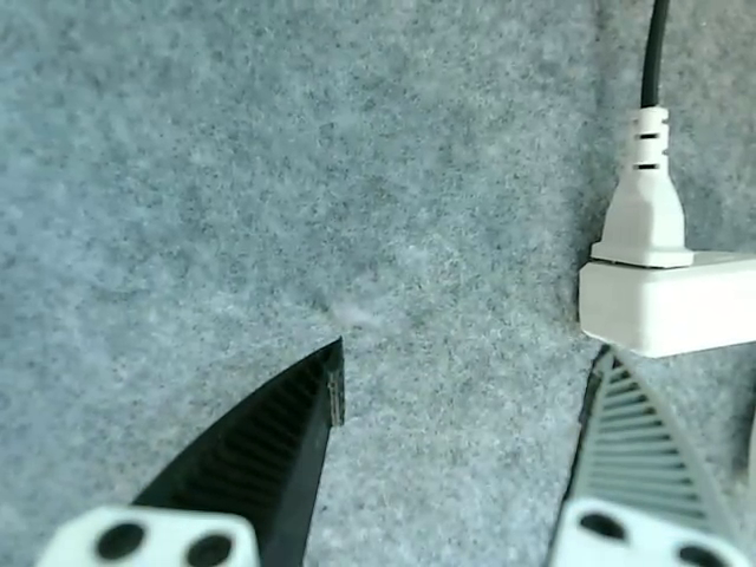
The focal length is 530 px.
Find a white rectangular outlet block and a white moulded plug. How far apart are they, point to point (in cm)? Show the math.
White rectangular outlet block: pixel (667, 305), depth ~ 12.5 cm
White moulded plug: pixel (644, 207), depth ~ 13.0 cm
Gap across the image ~ 2.4 cm
Depth gap = 13.0 - 12.5 = 0.5 cm
Distance = sqrt(gap across the image**2 + depth gap**2) = sqrt(2.4**2 + 0.5**2) = 2.5 cm
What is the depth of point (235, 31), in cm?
12.6
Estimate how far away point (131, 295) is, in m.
0.13
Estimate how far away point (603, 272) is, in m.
0.14
